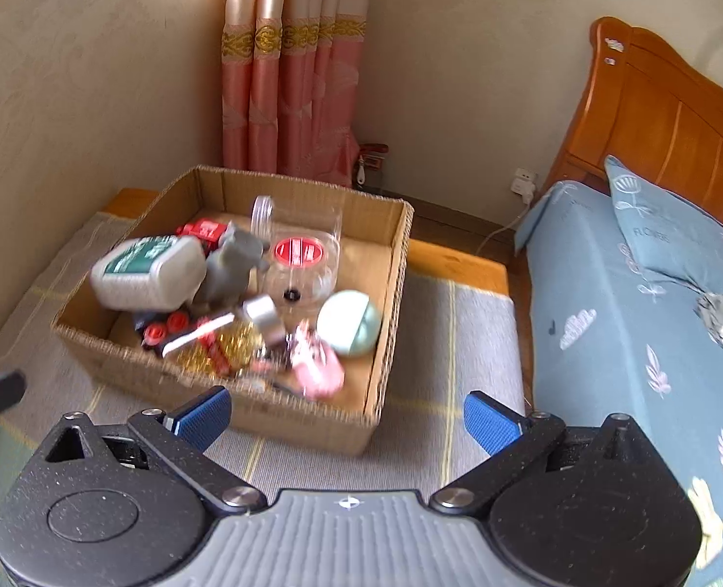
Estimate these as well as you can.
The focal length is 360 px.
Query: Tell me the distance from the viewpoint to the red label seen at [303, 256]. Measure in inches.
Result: It's 12.3 inches away.
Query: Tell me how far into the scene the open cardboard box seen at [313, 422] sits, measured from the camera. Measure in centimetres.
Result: Its depth is about 21.0 centimetres.
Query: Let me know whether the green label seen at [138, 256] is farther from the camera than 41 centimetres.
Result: no
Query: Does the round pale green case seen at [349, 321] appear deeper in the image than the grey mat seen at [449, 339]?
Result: no
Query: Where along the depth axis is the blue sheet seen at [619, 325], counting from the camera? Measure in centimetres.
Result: Close to 58.2 centimetres.
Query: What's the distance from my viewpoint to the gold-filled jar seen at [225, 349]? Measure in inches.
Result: Its depth is about 9.6 inches.
